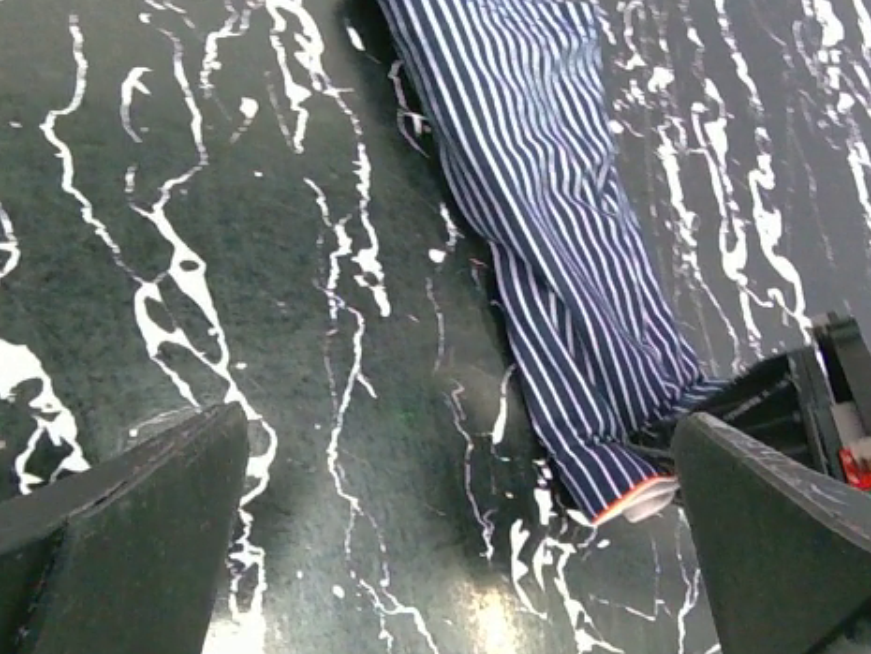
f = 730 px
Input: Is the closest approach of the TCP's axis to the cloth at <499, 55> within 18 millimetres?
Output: No.
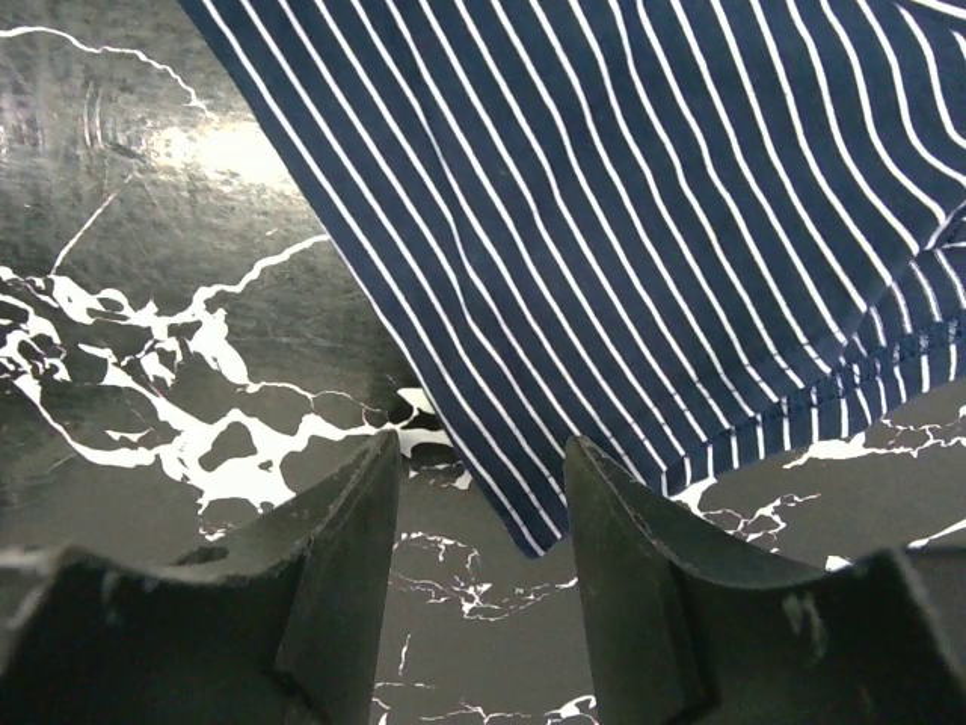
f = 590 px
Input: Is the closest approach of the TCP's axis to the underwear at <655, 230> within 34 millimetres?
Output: No.
